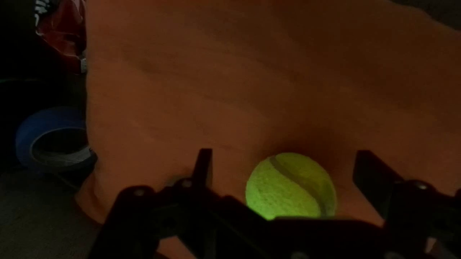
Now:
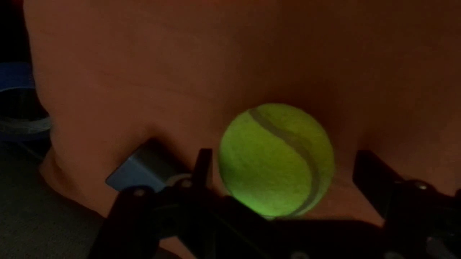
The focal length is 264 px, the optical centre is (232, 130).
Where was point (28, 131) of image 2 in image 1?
[65, 163]
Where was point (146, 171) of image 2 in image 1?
hidden
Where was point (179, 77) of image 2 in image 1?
[212, 132]
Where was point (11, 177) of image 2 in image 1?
[50, 205]
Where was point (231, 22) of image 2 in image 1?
[254, 93]
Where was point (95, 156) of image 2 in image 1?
hidden
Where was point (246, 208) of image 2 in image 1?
on the gripper
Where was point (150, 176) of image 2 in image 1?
hidden
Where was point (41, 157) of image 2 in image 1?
[75, 186]
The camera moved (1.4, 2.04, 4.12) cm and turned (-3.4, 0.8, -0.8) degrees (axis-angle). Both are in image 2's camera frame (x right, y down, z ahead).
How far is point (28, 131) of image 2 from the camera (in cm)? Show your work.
Same point in image 1: (65, 163)
Lens distortion: small
With the camera's turn undone = (65, 163) rotated by (3.4, -0.8, 0.8) degrees = (60, 145)
Parallax in x = 60 - 28 = 32 px
Pixels from centre = 60 - 232 = -172 px
Depth = (focal length * move right - pixels from centre * move ahead) / parallax = (264 * 1.4 - (-172) * 4.12) / 32 = (369.6 - (-708.64)) / 32 = 1078.24 / 32 = 33.7 cm
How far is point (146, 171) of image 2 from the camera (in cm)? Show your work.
Same point in image 1: hidden, so can't triangulate
Depth ~ 17.5 cm
